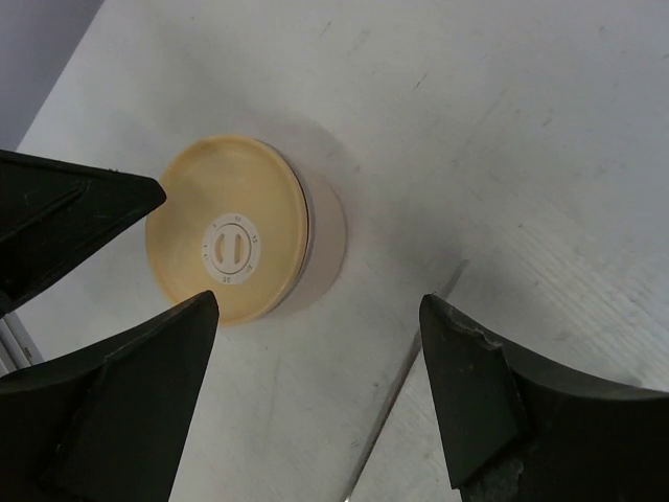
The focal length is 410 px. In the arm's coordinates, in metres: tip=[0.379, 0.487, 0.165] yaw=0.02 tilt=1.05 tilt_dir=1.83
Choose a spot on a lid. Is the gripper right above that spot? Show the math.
Lid: pixel (228, 232)
Where the gripper would land: (402, 304)
Gap right in the image ~ -0.087 m
Gap up in the image ~ 0.043 m
Image right, in the arm's axes = (cos(yaw), sin(yaw)) = (cos(0.02), sin(0.02)) = (1.000, 0.020)
Image up, in the arm's axes = (-sin(yaw), cos(yaw)) = (-0.020, 1.000)
Move = gap right * image right + gap up * image up = -0.087 * (1.000, 0.020) + 0.043 * (-0.020, 1.000) = (-0.088, 0.041) m
New position = tip + move = (0.379, 0.487) + (-0.088, 0.041) = (0.291, 0.528) m
Length of the move = sqrt((-0.088)**2 + 0.041**2) = 0.097 m
Lined up (within 0.02 m)? 0.097 >= 0.02, so no
